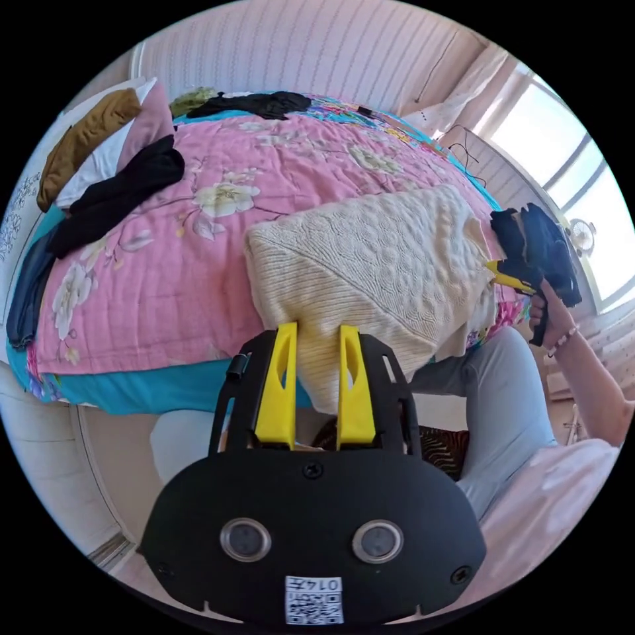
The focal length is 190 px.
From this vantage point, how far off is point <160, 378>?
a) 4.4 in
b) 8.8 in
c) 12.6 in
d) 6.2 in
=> d) 6.2 in
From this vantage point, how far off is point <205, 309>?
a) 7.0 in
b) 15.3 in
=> a) 7.0 in
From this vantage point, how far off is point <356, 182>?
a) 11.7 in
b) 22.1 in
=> a) 11.7 in
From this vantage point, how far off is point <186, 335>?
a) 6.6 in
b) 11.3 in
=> a) 6.6 in
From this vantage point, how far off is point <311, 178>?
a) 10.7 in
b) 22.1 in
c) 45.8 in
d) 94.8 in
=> a) 10.7 in
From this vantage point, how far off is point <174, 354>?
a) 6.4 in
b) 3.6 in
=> a) 6.4 in
